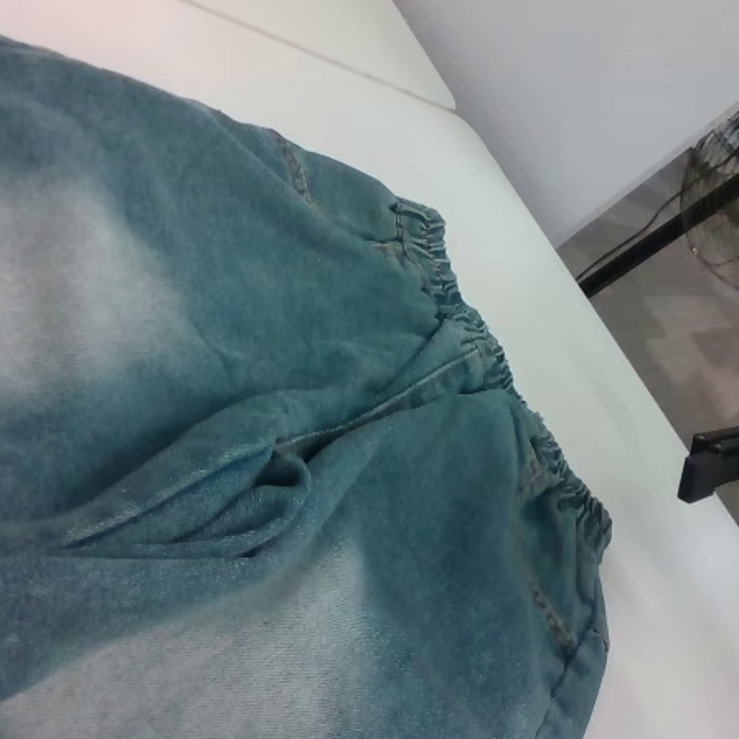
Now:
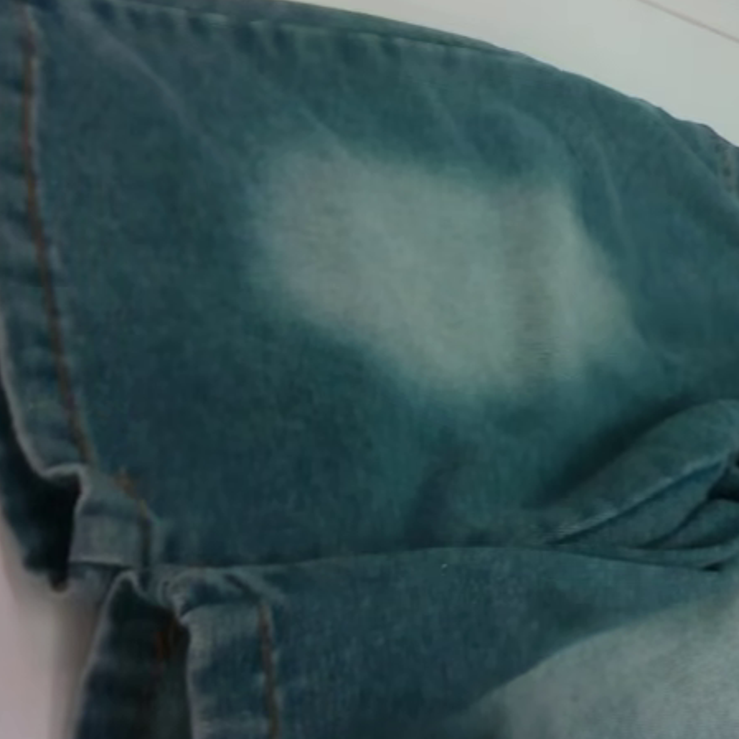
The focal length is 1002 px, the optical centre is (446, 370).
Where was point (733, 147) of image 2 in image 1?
[302, 151]
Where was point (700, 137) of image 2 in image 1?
[263, 140]
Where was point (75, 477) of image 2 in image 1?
out of view
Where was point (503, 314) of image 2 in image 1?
[17, 315]
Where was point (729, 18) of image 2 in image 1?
[312, 36]
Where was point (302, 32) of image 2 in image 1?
out of view
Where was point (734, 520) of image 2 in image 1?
[274, 503]
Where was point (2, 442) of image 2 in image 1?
out of view
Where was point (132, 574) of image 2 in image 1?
out of view
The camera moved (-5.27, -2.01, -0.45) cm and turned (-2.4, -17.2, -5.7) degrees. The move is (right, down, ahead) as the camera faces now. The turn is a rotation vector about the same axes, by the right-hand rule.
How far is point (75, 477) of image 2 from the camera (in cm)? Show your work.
In image 1: out of view, so can't triangulate
Depth ≈ 21.1 cm
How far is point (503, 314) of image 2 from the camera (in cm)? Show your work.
In image 1: (17, 315)
Lens distortion: small
Without the rotation = (17, 315) rotated by (2.4, 17.2, 5.7) degrees = (349, 253)
Shift in x = 349 - 503 = -154 px
Pixels from centre = 349 - 446 = -97 px
Depth = (focal length · move right - pixels from centre · move ahead) / shift = (1002 · (-5.27) - (-97) · (-0.45)) / (-154) = (-5280.54 - 43.65) / (-154) = -5324.19 / (-154) = 34.6 cm
